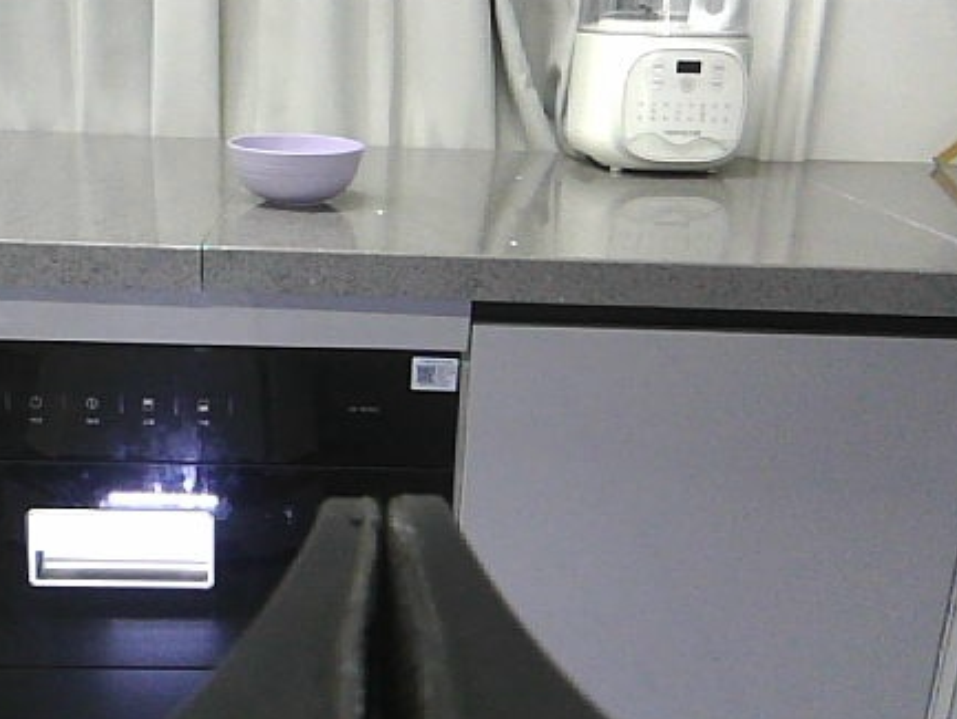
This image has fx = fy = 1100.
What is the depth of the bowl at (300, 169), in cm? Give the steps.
True size ~ 11.3 cm
Opposite edges: (237, 169), (356, 169)
Size in the image = 356 - 237 = 119 px
Distance = focal length * true size / size in the image = 1100 * 11.3 / 119 = 104.5 cm
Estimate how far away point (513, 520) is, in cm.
99.1
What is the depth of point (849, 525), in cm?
99.8
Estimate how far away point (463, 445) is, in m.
0.970
